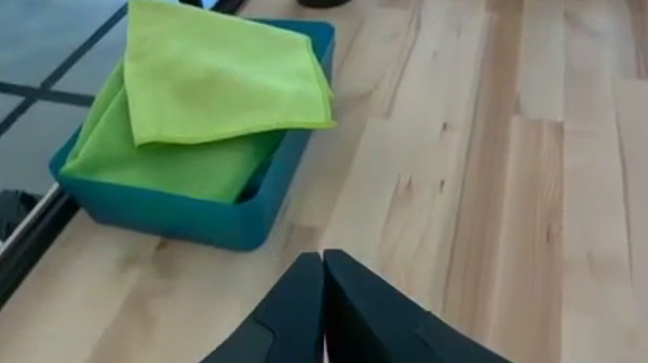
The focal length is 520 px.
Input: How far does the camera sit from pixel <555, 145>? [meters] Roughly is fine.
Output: 0.48
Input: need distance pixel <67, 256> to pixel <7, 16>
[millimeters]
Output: 2866
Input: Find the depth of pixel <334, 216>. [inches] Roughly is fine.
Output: 17
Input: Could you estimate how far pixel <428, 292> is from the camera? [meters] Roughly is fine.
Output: 0.38
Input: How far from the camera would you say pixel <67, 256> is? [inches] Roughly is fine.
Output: 16
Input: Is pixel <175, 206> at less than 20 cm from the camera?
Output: No.
